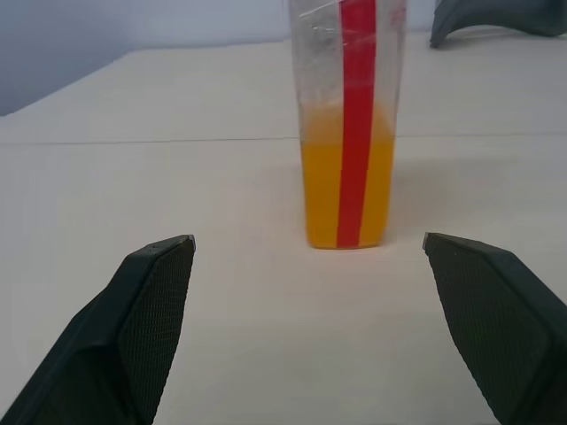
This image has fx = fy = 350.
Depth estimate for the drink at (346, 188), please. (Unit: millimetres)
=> Somewhere near 164 mm.
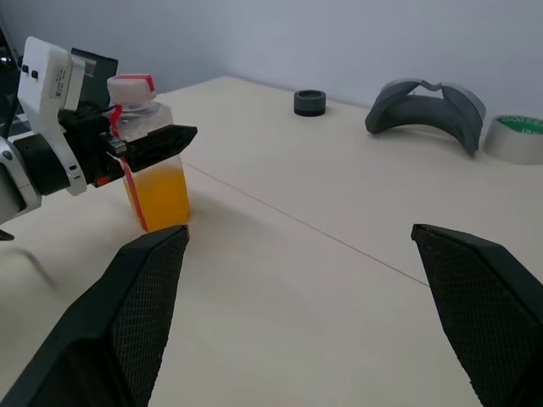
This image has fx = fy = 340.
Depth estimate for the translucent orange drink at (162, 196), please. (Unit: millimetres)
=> Somewhere near 341 mm.
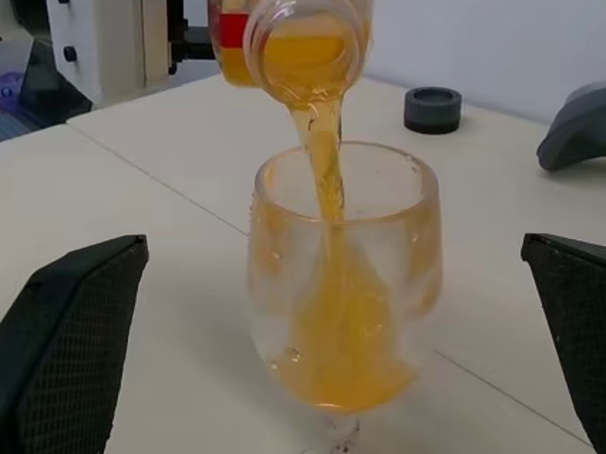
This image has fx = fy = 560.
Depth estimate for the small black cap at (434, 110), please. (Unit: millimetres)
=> Somewhere near 627 mm.
